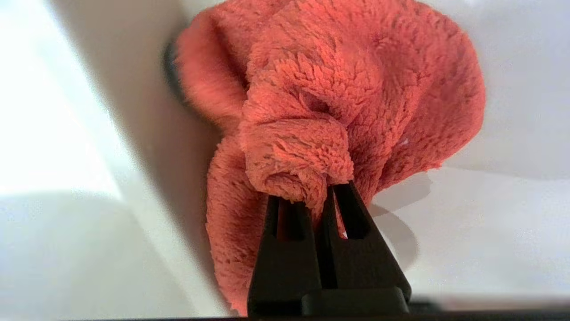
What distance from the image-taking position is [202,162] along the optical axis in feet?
0.394

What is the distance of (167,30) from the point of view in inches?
4.31

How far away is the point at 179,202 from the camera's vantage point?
11.2cm

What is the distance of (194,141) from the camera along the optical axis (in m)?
0.118

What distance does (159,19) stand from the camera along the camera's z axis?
10.7 centimetres

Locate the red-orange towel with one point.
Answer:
(356,89)
